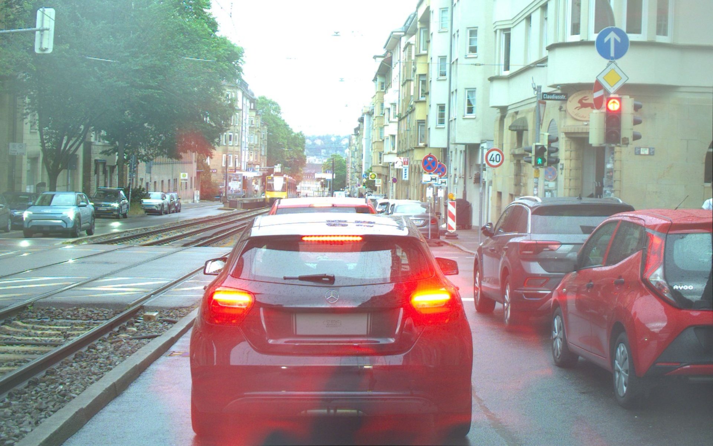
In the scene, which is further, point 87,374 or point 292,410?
point 87,374

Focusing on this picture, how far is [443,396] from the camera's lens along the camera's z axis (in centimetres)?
756

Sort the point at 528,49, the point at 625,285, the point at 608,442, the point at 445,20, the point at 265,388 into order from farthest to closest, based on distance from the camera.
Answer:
the point at 445,20
the point at 528,49
the point at 625,285
the point at 608,442
the point at 265,388

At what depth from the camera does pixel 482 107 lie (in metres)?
59.2

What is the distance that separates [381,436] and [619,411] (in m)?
2.29

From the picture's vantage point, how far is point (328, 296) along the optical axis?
7580 mm

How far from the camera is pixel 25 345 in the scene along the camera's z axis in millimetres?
13829

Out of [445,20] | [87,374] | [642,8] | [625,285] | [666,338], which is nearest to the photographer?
[666,338]

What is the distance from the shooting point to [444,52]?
2866 inches

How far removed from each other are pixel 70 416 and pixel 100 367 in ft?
9.99

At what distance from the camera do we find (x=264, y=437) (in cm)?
801

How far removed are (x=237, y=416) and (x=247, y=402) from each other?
10 centimetres

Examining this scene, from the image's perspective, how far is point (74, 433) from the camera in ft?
26.1

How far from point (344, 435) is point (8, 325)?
29.6 ft

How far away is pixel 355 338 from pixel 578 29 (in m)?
28.6

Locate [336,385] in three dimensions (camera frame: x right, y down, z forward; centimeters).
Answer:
(-11, 98, 752)

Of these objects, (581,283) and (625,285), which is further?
(581,283)

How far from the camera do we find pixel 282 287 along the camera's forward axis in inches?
299

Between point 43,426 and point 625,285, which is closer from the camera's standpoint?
point 43,426

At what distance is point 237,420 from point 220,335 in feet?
1.71

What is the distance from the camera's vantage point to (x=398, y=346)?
756 cm

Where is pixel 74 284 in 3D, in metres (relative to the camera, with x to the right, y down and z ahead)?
(-4.48, 1.04, 20.36)

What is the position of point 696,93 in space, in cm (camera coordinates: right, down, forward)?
(921, -334, 3425)
